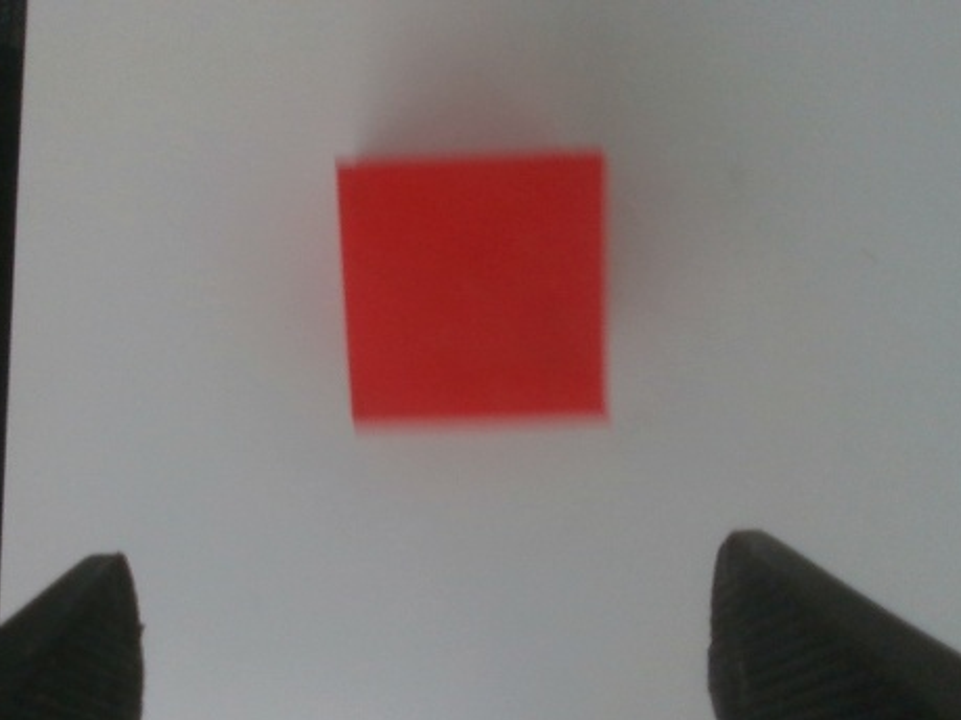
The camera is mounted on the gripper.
Prompt: find the forward offset of the red cube from the fingertips along the gripper's axis
Roughly is fine.
Response: About 3 inches, forward only.

Prompt: Is the red cube within 2 inches of the gripper's line of approach?
Response: Yep.

